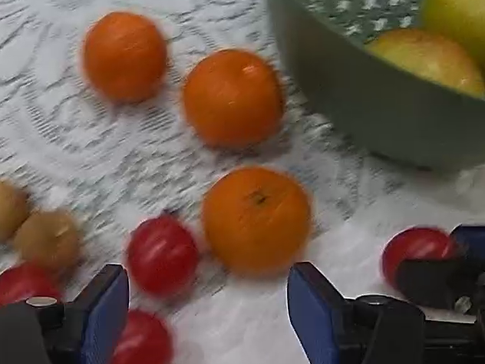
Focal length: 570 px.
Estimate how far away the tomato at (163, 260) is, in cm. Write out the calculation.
Physical size ≈ 3.1 cm
Edges: (144, 221), (179, 292)
Size in the image = √((179 − 144)² + (292 − 221)²) = 79 px
Distance from the camera = focal length × physical size / size in the image = 570 × 3.1 / 79 = 22.4 cm
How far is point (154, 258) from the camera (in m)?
0.21
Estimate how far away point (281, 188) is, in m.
0.22
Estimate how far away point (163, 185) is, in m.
0.26
